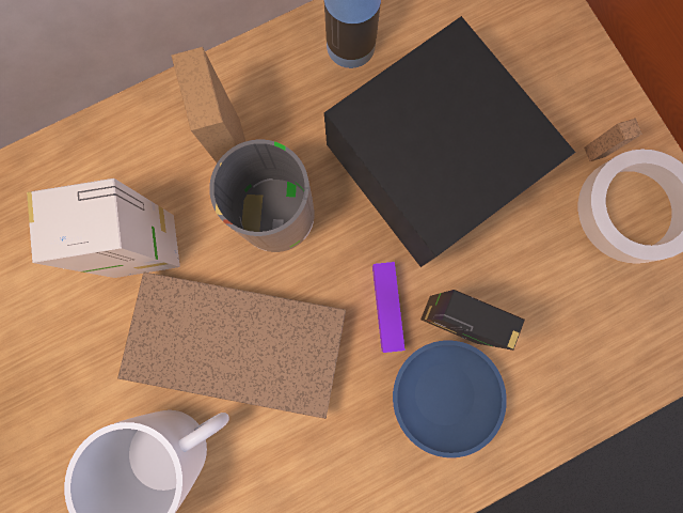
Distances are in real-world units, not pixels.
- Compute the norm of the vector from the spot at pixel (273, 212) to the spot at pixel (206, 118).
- 5.2 inches.
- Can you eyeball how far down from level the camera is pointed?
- 82 deg.
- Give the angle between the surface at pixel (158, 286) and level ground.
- 0 deg.
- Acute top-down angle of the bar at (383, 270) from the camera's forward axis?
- 6 deg.
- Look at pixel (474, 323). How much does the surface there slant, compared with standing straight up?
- 90 deg.
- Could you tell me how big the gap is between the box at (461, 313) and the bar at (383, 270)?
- 0.8 inches.
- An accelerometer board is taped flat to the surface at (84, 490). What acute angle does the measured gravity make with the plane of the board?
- 3 deg.
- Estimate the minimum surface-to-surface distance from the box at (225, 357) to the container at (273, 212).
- 1.6 inches.
